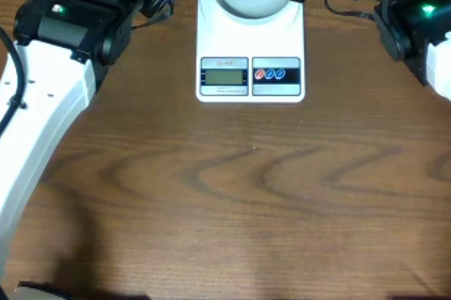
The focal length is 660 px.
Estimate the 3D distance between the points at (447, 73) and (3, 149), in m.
0.36
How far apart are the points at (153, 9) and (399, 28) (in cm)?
25.7
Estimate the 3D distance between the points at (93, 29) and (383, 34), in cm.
26.9
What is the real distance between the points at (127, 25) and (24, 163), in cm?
16.1
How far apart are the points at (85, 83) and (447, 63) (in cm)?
29.8
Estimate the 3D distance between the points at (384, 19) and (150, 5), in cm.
24.6
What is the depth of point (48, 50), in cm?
51.5
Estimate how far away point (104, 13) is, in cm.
54.1
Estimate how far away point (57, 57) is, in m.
0.51
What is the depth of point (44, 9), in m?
0.54
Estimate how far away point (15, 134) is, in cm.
46.9
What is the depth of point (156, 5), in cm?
70.4
